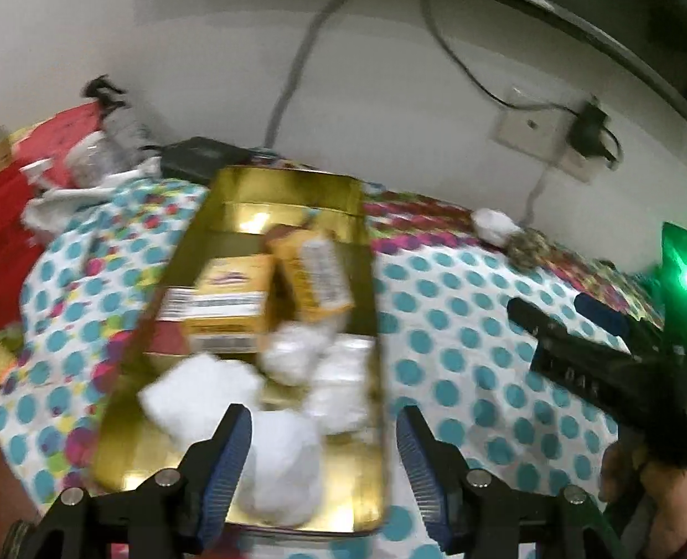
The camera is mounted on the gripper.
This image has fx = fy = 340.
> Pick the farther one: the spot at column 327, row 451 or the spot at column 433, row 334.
Comparing how far the spot at column 327, row 451 and the spot at column 433, row 334 are from the camera, the farther is the spot at column 433, row 334.
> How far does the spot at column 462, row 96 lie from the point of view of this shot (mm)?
The camera depth at the spot at column 462, row 96 is 382 mm.
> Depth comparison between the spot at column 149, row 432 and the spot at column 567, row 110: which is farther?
Comparing the spot at column 149, row 432 with the spot at column 567, row 110, the object at greater depth is the spot at column 567, row 110.
